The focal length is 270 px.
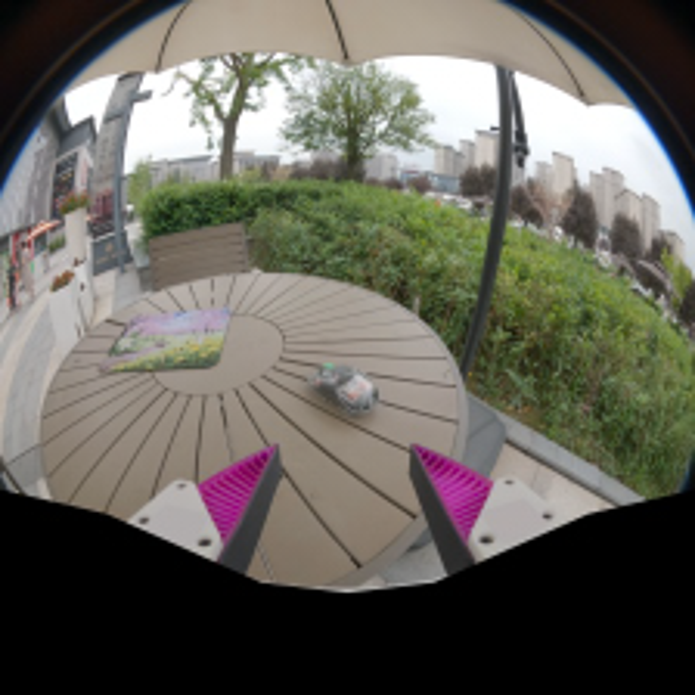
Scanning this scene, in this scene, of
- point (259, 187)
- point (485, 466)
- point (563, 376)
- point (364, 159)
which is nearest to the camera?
point (485, 466)

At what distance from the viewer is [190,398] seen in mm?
335

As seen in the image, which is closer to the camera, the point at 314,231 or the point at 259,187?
the point at 314,231

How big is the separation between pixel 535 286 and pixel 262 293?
160.9cm

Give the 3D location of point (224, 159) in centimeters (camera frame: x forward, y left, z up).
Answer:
(391.1, 238.9, 362.9)

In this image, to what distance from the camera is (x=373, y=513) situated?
0.23 m

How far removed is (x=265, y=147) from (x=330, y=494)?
6.53 metres

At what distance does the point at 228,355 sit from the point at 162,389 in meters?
0.13

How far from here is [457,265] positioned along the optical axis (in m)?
1.65

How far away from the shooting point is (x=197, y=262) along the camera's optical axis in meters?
1.10

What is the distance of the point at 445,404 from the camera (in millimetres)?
365

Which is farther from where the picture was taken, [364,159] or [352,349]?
[364,159]

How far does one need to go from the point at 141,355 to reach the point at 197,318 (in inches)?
6.41

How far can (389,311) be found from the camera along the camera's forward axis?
0.61 m

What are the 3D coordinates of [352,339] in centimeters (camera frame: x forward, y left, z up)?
(49.6, -0.8, 1.2)

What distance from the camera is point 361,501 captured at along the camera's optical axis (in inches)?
9.42

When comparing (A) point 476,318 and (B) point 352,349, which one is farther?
(A) point 476,318

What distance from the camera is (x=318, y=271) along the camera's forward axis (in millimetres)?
2623

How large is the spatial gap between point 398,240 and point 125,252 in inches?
193.85

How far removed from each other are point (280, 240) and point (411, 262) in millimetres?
1408

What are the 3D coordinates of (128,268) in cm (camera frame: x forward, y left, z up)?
(343.2, 387.2, 138.1)

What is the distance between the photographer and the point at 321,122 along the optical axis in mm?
4582

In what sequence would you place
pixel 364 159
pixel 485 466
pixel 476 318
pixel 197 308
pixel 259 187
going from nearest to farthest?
pixel 197 308, pixel 476 318, pixel 485 466, pixel 259 187, pixel 364 159
